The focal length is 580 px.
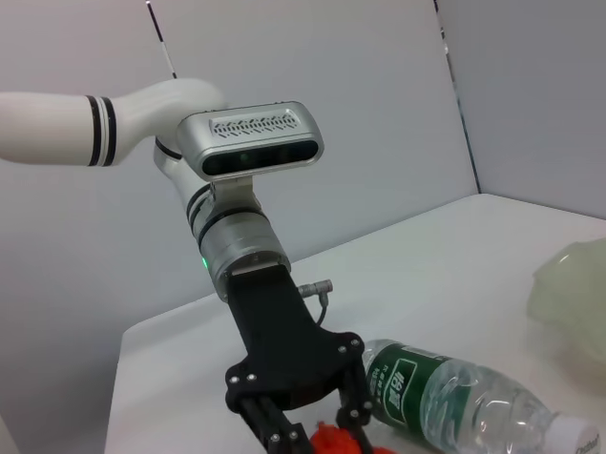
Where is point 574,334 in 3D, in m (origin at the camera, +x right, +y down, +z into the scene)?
(0.186, 0.074, 0.397)

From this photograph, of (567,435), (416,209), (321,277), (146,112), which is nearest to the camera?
(567,435)

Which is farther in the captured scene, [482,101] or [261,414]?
[482,101]

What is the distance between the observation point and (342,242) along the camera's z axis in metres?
0.90

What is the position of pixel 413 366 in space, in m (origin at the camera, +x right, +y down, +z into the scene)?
(0.074, 0.093, 0.385)

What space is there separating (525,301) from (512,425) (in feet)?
0.78

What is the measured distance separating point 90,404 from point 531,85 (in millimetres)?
739

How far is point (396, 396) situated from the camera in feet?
1.25

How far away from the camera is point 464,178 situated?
928mm

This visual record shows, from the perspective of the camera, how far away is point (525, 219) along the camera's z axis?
0.75 metres

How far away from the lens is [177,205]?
81.6 centimetres

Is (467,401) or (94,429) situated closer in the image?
(467,401)

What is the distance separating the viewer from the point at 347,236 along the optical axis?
35.36 inches

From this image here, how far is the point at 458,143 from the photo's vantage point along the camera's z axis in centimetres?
91.2

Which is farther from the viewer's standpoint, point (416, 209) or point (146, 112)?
point (416, 209)

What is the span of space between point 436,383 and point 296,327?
0.10 meters

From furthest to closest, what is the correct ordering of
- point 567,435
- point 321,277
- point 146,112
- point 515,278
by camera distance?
point 321,277 → point 515,278 → point 146,112 → point 567,435

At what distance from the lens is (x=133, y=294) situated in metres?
0.83

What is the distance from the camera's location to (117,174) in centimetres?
78.7

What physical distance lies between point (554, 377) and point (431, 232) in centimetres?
40.3

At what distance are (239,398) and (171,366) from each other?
35.5 cm

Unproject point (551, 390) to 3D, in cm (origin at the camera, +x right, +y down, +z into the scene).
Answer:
(17.9, 11.8, 41.8)

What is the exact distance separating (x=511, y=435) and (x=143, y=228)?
59.8 cm
